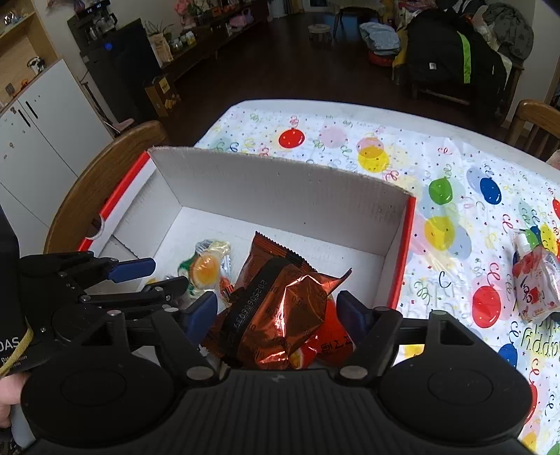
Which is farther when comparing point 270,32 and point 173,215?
point 270,32

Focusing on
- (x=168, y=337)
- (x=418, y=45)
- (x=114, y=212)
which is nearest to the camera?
(x=168, y=337)

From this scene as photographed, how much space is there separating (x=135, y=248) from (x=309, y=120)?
325 millimetres

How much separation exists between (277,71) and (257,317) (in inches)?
92.59

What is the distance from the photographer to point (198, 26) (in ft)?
6.76

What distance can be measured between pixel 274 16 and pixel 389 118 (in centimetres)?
424.0

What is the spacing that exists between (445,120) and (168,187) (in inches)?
68.63

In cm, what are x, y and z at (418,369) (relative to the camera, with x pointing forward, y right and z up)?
(5.2, 3.6, -3.4)

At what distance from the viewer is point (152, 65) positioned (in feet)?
5.33

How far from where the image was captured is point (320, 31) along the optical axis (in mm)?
2190

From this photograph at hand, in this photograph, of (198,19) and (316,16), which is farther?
(316,16)

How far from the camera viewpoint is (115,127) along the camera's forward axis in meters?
1.71

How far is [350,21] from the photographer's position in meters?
2.62

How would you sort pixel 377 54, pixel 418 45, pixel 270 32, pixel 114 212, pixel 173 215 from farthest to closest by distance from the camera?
pixel 270 32 > pixel 377 54 > pixel 418 45 > pixel 173 215 > pixel 114 212

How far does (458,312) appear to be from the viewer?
219 millimetres

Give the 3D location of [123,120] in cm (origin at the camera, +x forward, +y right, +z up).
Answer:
(180.3, -130.5, 96.1)

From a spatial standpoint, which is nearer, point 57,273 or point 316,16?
point 57,273

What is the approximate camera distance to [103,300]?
0.14 metres

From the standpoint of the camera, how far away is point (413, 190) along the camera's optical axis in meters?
0.30

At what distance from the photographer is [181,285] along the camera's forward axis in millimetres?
213

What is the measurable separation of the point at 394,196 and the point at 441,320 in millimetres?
131

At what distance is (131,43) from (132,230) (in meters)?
2.02

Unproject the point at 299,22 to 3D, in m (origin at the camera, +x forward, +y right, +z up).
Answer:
(2.837, 0.314, 3.024)
